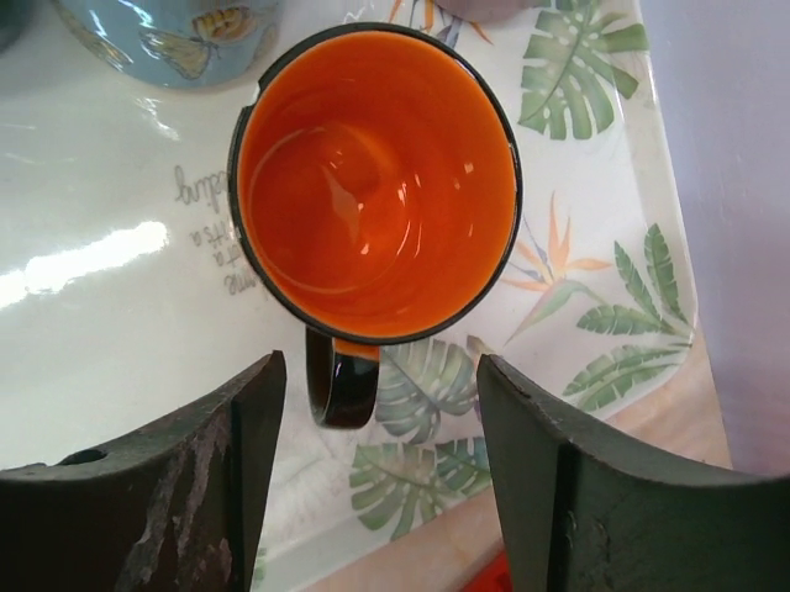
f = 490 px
As the camera sees it, on which side, right or left, is the orange mug at (374, 167) free to be touched without a sideways swipe also catching the blue mug at (179, 43)? right
Reading the photo right to left like a line of Arabic text, do you come to the blue mug at (179, 43) before or after the photo's centre? after
Plotting raw top-origin pixel (x, y) centers on a standard y-up chart, which point sits nearer the chart's top, the blue mug at (179, 43) or the dark handle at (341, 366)? the dark handle
Suppose the image is mirrored top-to-bottom; is the dark handle then positioned higher in it than the orange mug at (374, 167)? yes
